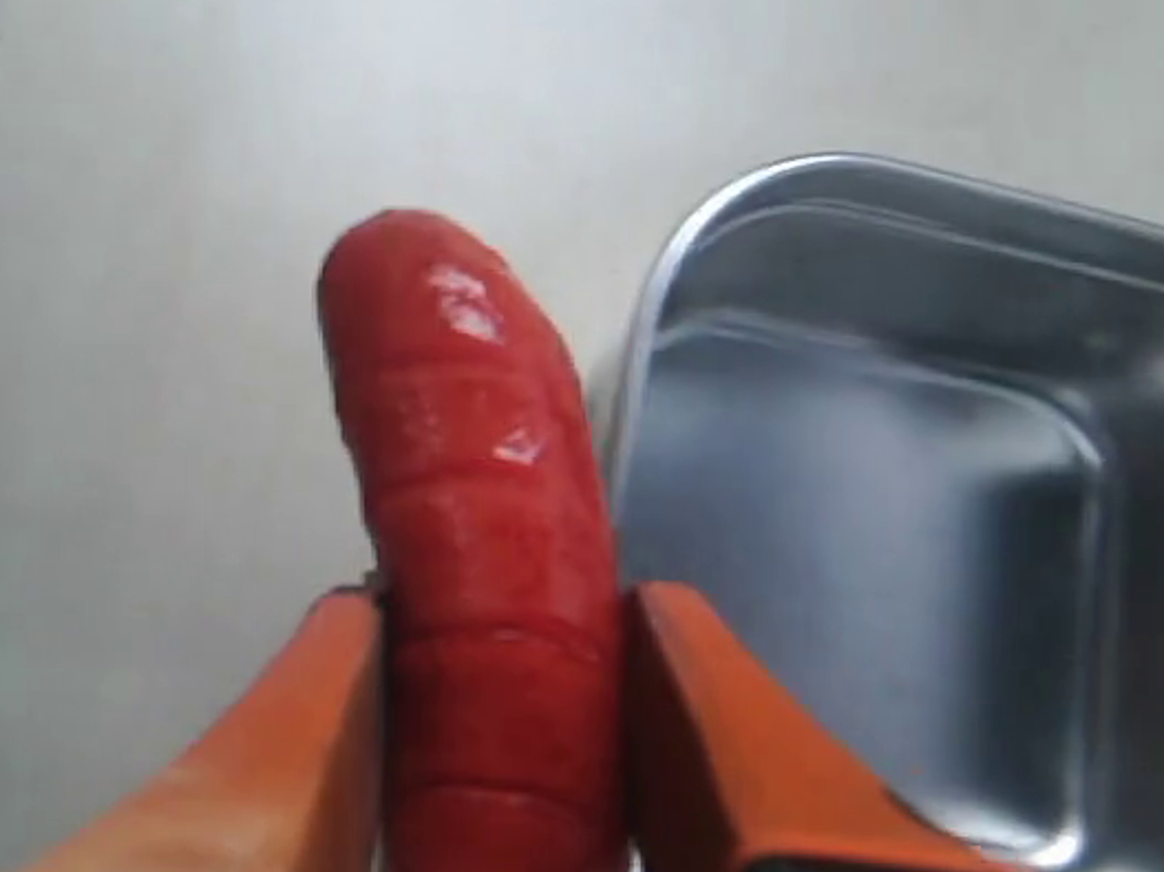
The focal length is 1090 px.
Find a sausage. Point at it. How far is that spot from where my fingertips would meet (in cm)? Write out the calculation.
Where the fingertips would meet: at (513, 665), depth ≈ 12.0 cm
Sausage: at (460, 409), depth ≈ 11.1 cm
Ahead = object depth - fingertip depth = 11.1 - 12.0 = -0.9 cm
Right of the fingertips ≈ -0.5 cm
Down from the fingertips ≈ -2.8 cm
Total distance = sqrt(ahead^2 + right^2 + down^2) = sqrt((-0.9)^2 + (-0.5)^2 + (-2.8)^2) = 3.0 cm
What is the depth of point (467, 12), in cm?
24.2
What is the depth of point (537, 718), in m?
0.103
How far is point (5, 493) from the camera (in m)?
0.202
